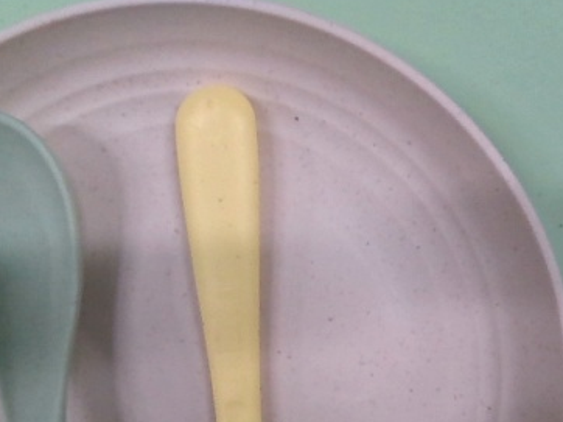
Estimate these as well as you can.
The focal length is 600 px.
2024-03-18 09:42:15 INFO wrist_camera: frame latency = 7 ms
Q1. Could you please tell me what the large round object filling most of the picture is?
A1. A speckled plate

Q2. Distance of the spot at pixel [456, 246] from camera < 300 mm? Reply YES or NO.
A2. YES

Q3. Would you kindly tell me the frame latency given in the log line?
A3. The frame latency is 7 ms.

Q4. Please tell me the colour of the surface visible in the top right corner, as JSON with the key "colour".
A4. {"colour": "green"}

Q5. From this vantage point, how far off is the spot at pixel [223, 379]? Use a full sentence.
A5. Relative to the camera, the spot at pixel [223, 379] sits at a depth of 162 mm.

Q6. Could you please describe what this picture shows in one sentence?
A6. A close-up of a pale pinkish speckled plate on a green surface, with a yellow utensil handle in the middle and part of a grey-green utensil at the left edge.

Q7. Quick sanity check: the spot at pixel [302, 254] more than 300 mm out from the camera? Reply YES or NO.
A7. NO

